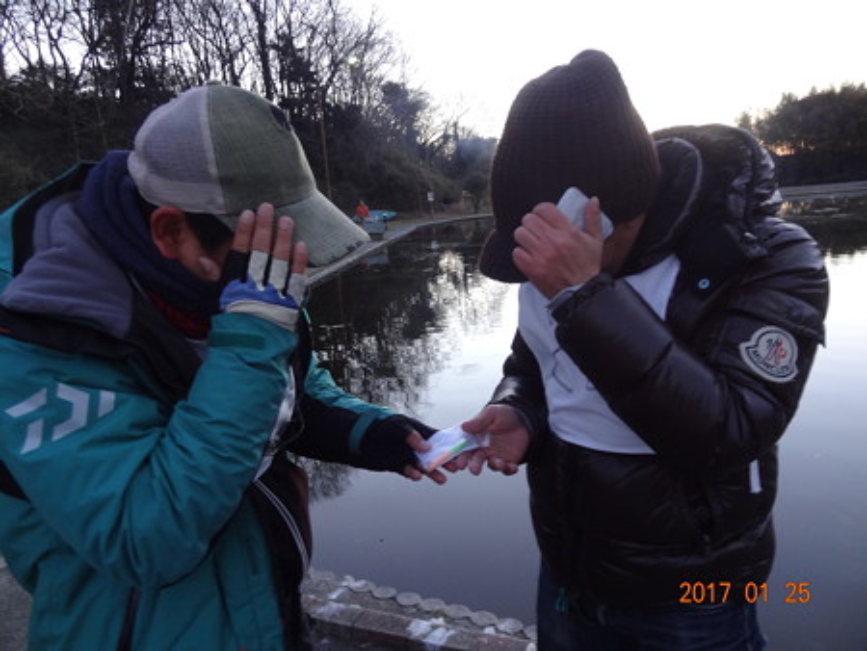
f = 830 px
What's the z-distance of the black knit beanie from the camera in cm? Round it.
It's roughly 114 cm from the lens.

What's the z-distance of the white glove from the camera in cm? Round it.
It's roughly 103 cm from the lens.

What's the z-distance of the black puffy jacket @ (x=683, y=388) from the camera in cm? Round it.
It's roughly 106 cm from the lens.

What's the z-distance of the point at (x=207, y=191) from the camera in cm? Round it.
It's roughly 105 cm from the lens.

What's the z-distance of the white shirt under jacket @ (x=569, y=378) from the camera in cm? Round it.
It's roughly 128 cm from the lens.

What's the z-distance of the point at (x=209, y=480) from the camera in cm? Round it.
It's roughly 96 cm from the lens.

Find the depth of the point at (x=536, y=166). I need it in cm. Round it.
The point at (x=536, y=166) sits about 116 cm away.

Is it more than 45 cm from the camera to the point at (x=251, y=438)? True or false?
True

